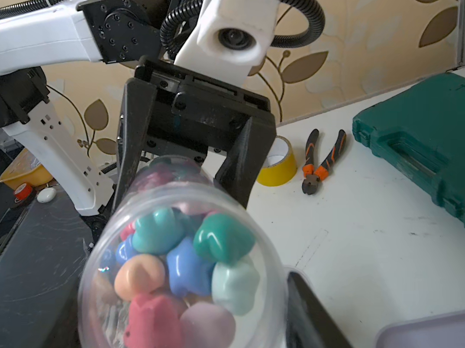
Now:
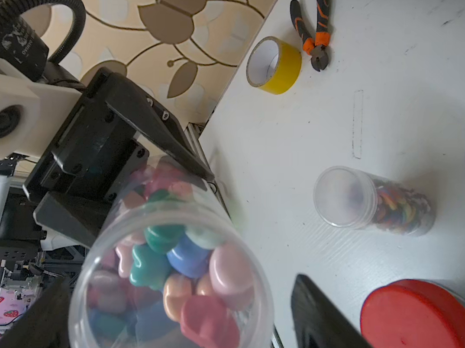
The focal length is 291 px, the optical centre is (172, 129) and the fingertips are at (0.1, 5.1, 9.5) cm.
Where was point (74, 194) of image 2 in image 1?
[152, 111]
